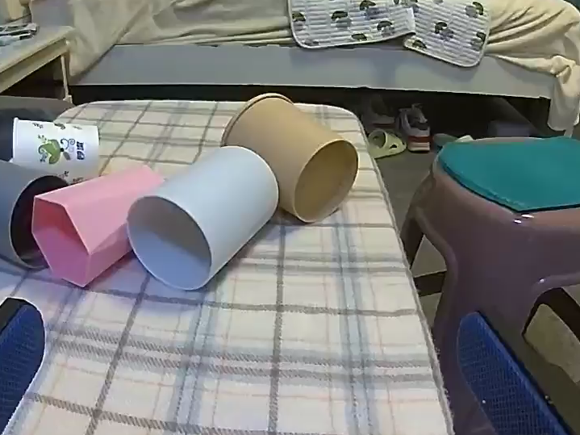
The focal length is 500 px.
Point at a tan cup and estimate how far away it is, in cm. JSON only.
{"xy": [294, 156], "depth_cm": 37.2}
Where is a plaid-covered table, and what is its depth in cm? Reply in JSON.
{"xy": [206, 428], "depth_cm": 22.5}
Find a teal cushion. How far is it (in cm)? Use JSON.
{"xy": [536, 202], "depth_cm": 51.1}
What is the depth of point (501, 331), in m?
0.085
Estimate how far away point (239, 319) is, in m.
0.299
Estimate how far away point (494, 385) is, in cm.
8.2
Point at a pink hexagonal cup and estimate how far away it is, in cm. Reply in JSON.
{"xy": [93, 223], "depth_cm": 31.1}
